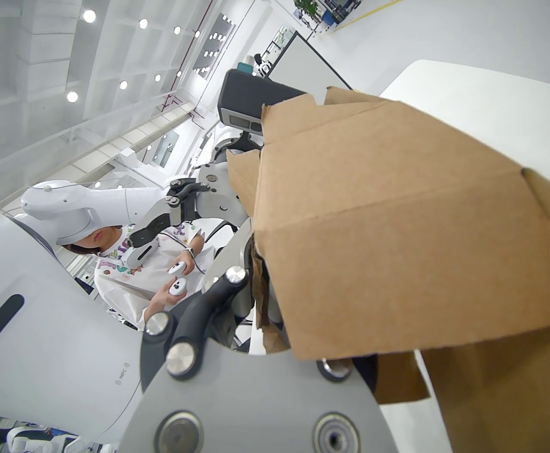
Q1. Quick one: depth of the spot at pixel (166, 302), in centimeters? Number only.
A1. 76.9

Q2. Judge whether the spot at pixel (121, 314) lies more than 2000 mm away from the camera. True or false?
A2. False

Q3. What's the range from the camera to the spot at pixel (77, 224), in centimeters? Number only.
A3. 43.9

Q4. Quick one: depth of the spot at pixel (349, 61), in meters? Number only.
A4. 2.255

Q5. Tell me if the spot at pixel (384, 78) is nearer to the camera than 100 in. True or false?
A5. True

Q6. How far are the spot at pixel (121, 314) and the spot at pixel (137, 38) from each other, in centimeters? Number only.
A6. 593.9

